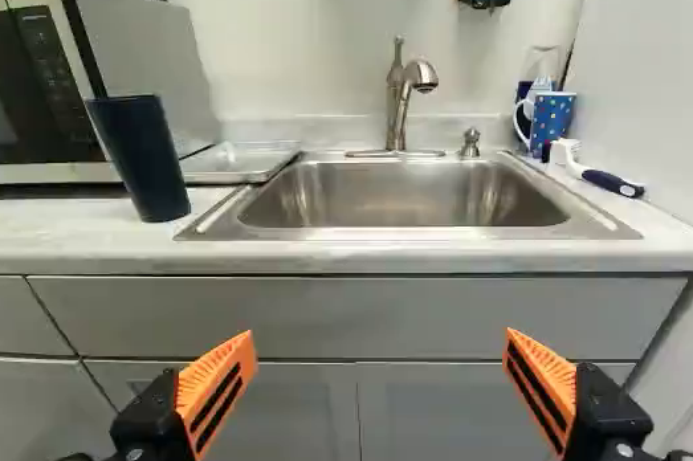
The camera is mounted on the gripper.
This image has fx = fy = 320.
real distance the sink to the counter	19.2 inches.
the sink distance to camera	17.2 inches.
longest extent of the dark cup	6.7 inches.
